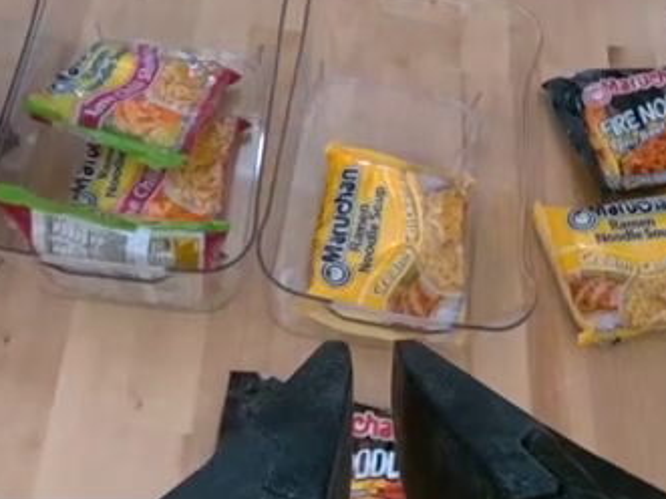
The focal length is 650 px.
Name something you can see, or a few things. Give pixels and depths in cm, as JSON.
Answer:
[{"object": "loose dark packet", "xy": [371, 497], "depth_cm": 39.5}]

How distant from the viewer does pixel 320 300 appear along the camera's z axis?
0.439 metres

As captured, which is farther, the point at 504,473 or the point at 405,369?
the point at 405,369

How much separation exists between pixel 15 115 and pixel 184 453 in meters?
0.293

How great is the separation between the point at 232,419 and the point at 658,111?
42.7cm

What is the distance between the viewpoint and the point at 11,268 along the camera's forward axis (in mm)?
453

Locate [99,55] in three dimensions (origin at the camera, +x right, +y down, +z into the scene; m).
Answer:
(-0.171, -0.142, 0.474)

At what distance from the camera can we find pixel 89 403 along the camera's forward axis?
0.424 m

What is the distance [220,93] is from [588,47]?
0.350 m

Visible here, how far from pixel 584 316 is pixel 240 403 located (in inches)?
9.95

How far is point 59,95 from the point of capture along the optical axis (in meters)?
0.427

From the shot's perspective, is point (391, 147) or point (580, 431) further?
point (391, 147)

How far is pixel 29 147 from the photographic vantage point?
492 mm

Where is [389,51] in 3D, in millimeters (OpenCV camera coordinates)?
(49, -174, 578)

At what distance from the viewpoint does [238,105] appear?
53.2 centimetres

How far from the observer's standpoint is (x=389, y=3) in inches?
23.65

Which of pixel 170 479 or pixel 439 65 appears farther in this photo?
pixel 439 65

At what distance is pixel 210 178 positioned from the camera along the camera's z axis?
17.82 inches
